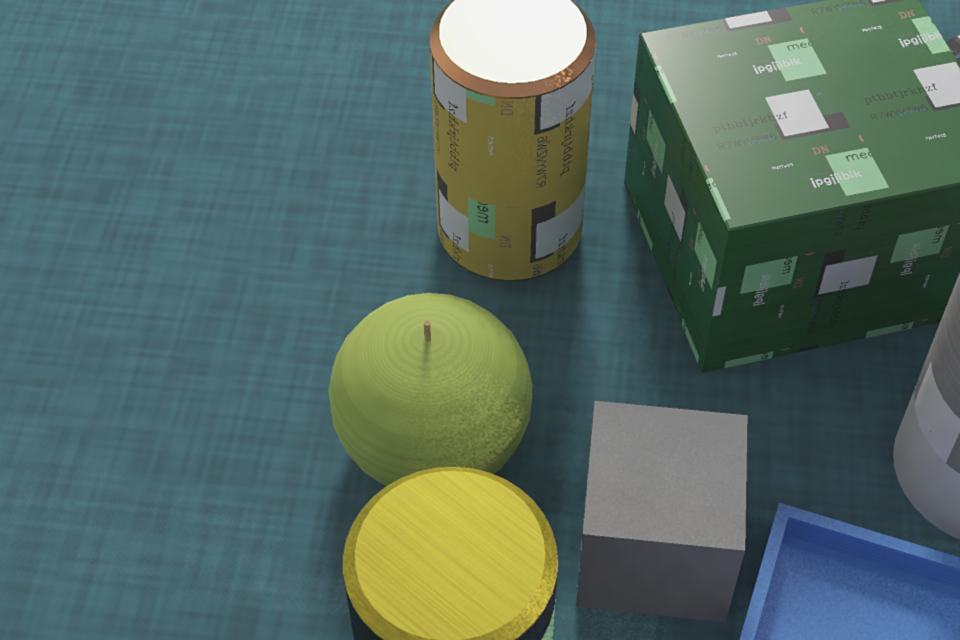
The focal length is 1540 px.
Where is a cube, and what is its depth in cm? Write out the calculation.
Pixel: (663, 511)
Edges: (656, 614), (675, 409)
Span in the image = √((675 − 656)² + (614 − 409)²) = 206 px
Actual span ≈ 7.9 cm
Depth = focal length × actual span / span in the image = 1540 × 7.9 / 206 = 59.1 cm
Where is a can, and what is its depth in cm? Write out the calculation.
Pixel: (511, 132)
Edges: (434, 140), (588, 140)
Span in the image = 588 − 434 = 154 px
Actual span ≈ 6.4 cm
Depth = focal length × actual span / span in the image = 1540 × 6.4 / 154 = 64.0 cm
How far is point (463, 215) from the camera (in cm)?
65.7
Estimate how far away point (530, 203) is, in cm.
64.1
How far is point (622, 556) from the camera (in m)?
0.554
